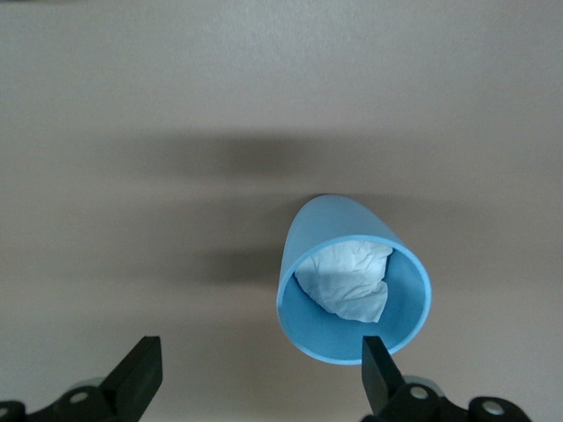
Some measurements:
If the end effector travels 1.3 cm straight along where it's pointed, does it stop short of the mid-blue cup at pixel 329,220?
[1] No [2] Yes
2

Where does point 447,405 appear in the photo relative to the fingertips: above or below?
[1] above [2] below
2

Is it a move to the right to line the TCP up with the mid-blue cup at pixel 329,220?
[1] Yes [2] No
1

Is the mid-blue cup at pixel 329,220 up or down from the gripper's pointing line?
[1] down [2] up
2

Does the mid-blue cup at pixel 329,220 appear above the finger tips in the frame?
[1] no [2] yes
2

